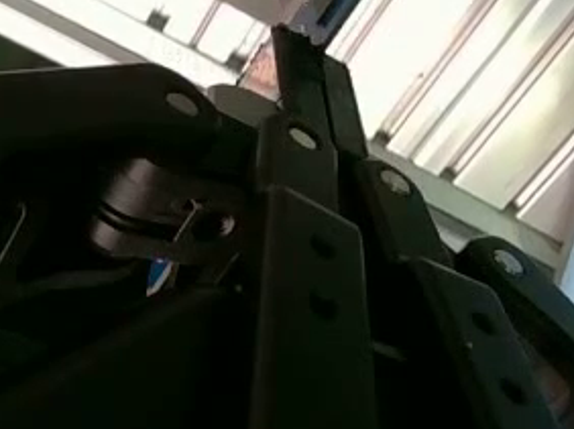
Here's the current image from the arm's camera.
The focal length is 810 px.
| estimated depth of the surface at 572,110 | 38 cm |
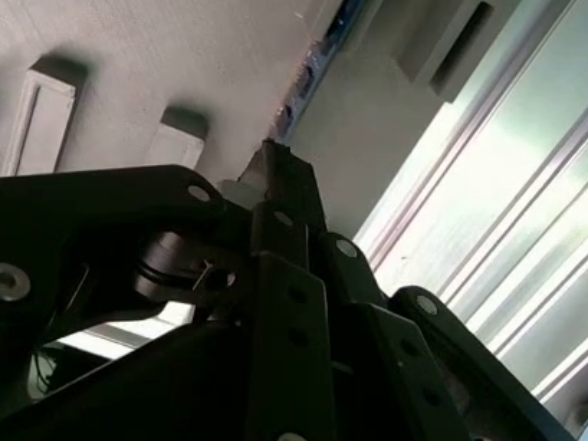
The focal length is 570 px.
| estimated depth of the surface at 49,79 | 18 cm |
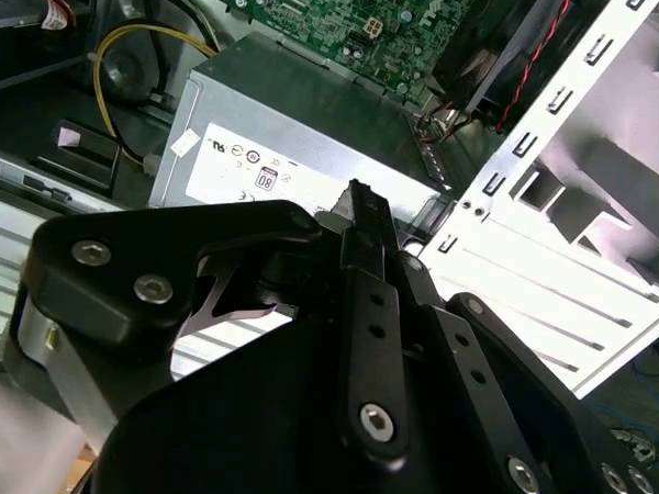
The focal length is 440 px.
| estimated depth of the surface at 432,64 | 32 cm |
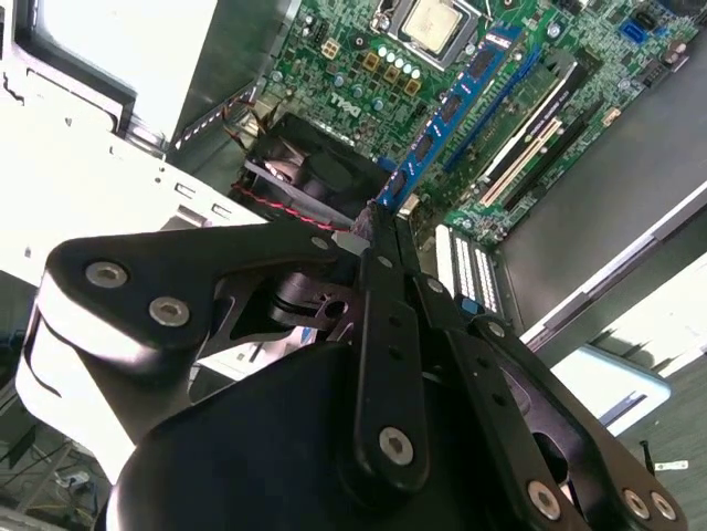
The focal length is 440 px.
| estimated depth of the surface at 677,94 | 28 cm |
